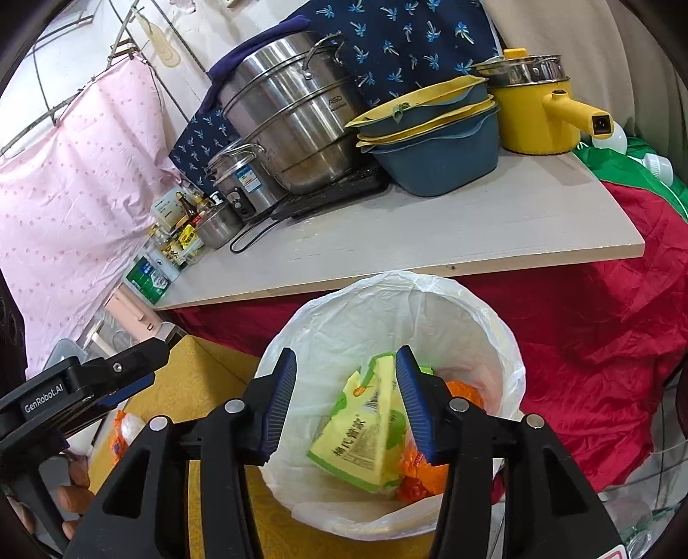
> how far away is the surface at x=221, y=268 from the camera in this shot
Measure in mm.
Around 645 mm
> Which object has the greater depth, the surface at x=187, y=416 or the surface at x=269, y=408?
The surface at x=187, y=416
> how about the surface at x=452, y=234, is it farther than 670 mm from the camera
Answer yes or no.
No
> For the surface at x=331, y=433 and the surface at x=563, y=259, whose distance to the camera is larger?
The surface at x=331, y=433
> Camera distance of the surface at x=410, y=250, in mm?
Around 288 mm
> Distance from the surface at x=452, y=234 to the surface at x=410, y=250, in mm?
Around 50 mm
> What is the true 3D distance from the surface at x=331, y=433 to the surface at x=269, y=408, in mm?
Around 205 mm
